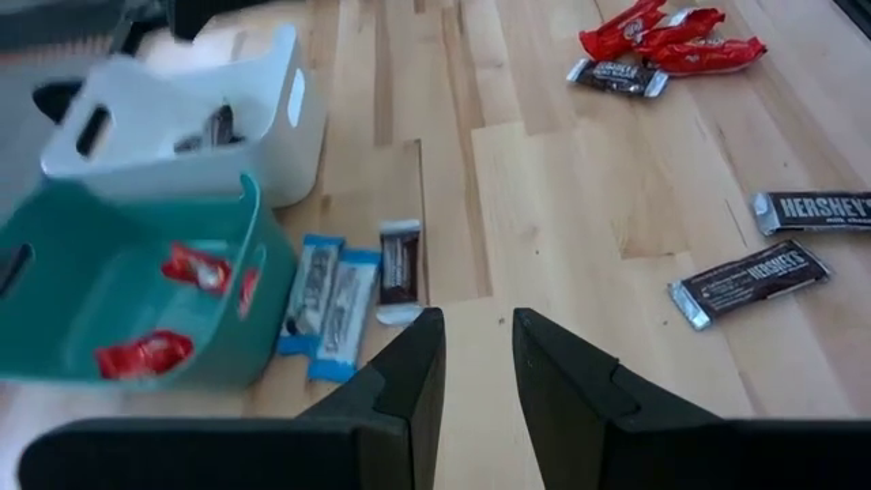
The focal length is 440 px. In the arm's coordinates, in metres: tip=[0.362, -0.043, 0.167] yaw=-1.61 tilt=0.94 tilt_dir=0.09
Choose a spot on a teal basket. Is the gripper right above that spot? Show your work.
Teal basket: pixel (123, 300)
Where the gripper would land: (512, 445)
Gap right in the picture ≈ -0.302 m
Gap up in the picture ≈ 0.114 m
Picture right, in the arm's axes = (cos(yaw), sin(yaw)) = (cos(-1.61), sin(-1.61)) = (-0.039, -0.999)
Picture up, in the arm's axes = (-sin(yaw), cos(yaw)) = (0.999, -0.039)
Move = gap right × picture right + gap up × picture up = -0.302 × (-0.039, -0.999) + 0.114 × (0.999, -0.039) = (0.126, 0.297) m
Target = tip + move = (0.362, -0.043) + (0.126, 0.297) = (0.488, 0.254) m
Distance to move = √(0.126² + 0.297²) = 0.323 m
Lined up (within 0.02 m)? 0.323 ≥ 0.02, so no
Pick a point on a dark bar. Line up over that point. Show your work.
Dark bar: pixel (396, 266)
Where the gripper would land: (512, 445)
Gap right in the picture ≈ -0.071 m
Gap up in the picture ≈ 0.117 m
Picture right, in the arm's axes = (cos(yaw), sin(yaw)) = (cos(-1.61), sin(-1.61)) = (-0.039, -0.999)
Picture up, in the arm's axes = (-sin(yaw), cos(yaw)) = (0.999, -0.039)
Move = gap right × picture right + gap up × picture up = -0.071 × (-0.039, -0.999) + 0.117 × (0.999, -0.039) = (0.120, 0.066) m
Target = tip + move = (0.362, -0.043) + (0.120, 0.066) = (0.482, 0.023) m
Distance to move = √(0.120² + 0.066²) = 0.137 m
Already lined up (within 0.02 m)? 0.137 ≥ 0.02, so no
